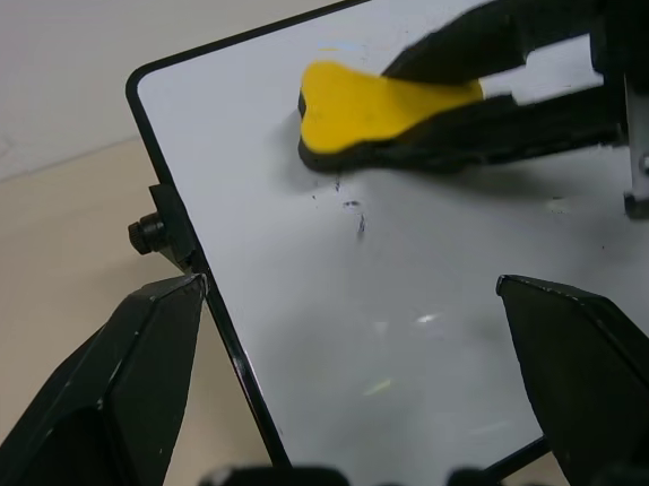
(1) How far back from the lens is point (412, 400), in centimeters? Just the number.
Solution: 13.8
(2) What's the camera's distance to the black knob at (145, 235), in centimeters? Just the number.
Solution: 15.3
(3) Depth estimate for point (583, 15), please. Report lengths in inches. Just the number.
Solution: 5.3
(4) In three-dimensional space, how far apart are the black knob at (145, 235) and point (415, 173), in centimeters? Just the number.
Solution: 10.0
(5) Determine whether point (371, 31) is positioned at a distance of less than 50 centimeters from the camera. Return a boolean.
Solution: True
